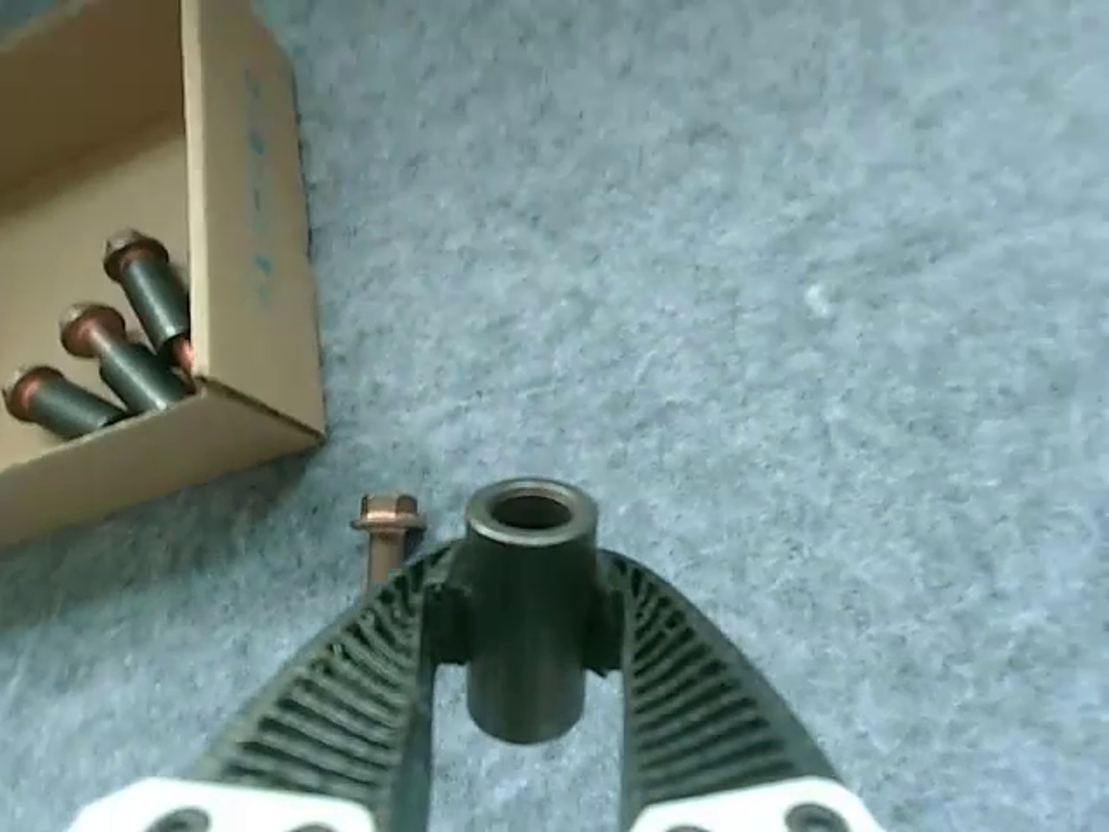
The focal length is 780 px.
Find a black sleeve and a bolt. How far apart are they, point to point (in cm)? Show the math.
Black sleeve: at (525, 668), depth: about 11.0 cm
Bolt: at (385, 538), depth: about 21.2 cm
Offset in the image plane: about 4.5 cm
Depth offset = 21.2 - 11.0 = 10.2 cm
Distance = sqrt(offset in the image plane^2 + depth offset^2) = sqrt(4.5^2 + 10.2^2) = 11.1 cm
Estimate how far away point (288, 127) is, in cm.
27.1
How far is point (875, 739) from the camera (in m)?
0.173
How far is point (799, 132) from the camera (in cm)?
22.1
